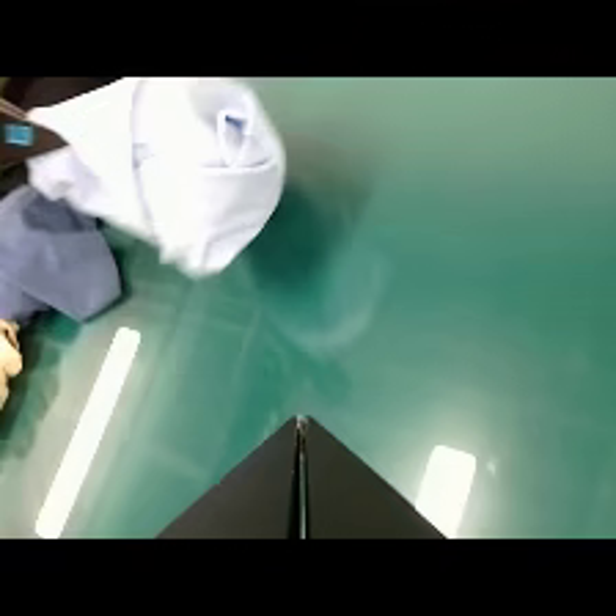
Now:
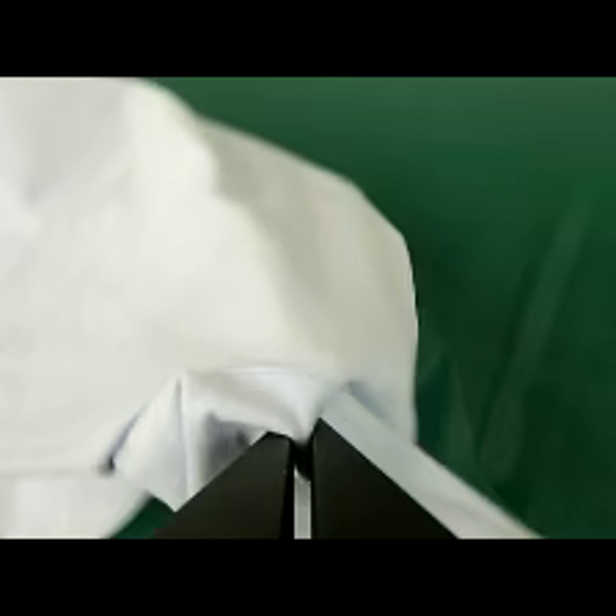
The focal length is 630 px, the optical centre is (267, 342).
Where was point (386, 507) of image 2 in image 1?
on the gripper
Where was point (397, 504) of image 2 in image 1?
on the gripper
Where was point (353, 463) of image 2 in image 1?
on the gripper
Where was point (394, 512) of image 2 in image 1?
on the gripper
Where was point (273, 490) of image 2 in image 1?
on the gripper
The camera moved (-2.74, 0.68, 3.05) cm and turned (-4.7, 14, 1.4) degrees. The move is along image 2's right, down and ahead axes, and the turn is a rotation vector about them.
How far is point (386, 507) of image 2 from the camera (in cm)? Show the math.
Same point in image 1: it moves with the camera, so can't triangulate
Depth ≈ 11.5 cm
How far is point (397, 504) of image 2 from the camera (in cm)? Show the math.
Same point in image 1: it moves with the camera, so can't triangulate
Depth ≈ 11.5 cm
